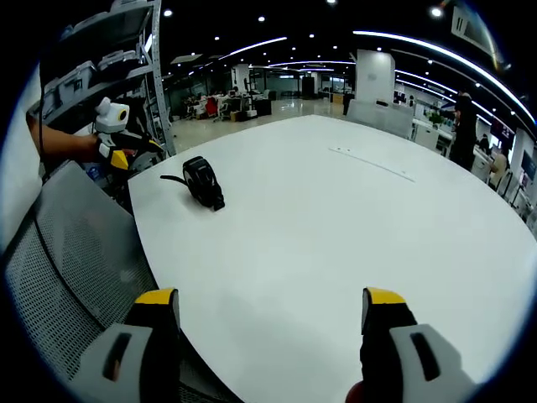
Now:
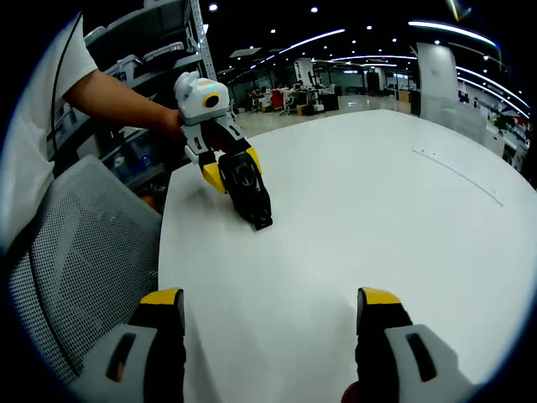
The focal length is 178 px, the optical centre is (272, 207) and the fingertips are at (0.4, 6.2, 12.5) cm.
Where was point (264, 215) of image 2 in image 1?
[218, 201]
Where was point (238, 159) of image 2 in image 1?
[199, 164]
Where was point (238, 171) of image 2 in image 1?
[201, 174]
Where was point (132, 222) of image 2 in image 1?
[110, 221]
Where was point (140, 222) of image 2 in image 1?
[117, 221]
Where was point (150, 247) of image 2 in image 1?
[130, 242]
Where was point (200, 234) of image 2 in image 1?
[170, 229]
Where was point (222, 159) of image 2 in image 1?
[186, 164]
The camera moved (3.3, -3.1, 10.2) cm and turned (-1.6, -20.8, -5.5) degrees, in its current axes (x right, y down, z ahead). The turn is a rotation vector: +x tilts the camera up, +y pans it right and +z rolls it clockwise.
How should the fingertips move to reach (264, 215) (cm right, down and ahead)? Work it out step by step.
In image 1: (218, 201)
Lens distortion: too large to triangulate
Depth ≈ 22.7 cm
Right of the camera = (x - centre x) * depth / focal length = (264 - 272) * 22.7 / 178 = -1.0 cm
Down from the camera = (y - centre y) * depth / focal length = (215 - 207) * 22.7 / 178 = 1.0 cm
From the fingertips = (right, down, depth) - fingertips = (-1.0, 1.0, 22.7) - (0.4, 6.2, 12.5) = (-1.4, -5.2, 10.2) cm
Between the fingers? no
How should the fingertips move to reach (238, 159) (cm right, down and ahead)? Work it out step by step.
In image 1: (199, 164)
Lens distortion: too large to triangulate
Depth ≈ 22.2 cm
Right of the camera ≈ -4.3 cm
Down from the camera ≈ -6.2 cm
From the fingertips = (right, down, depth) - fingertips = (-4.3, -6.2, 22.2) - (0.4, 6.2, 12.5) = (-4.7, -12.4, 9.7) cm
Between the fingers? no
